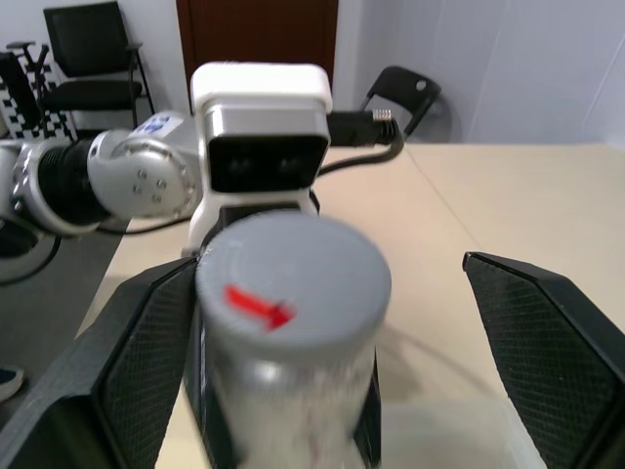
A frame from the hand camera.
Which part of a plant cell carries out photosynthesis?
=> The chloroplast
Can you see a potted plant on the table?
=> No, I can't
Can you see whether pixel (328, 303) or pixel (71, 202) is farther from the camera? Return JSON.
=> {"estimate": "pixel (71, 202)"}
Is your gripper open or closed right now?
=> Your question's answer is plain: my gripper is open.
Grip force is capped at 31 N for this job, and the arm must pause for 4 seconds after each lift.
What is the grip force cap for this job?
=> 31 N
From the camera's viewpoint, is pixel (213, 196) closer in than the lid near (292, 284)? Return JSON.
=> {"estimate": false}
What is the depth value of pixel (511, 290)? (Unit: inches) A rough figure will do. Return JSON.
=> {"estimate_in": 3}
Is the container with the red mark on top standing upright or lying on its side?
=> Standing upright
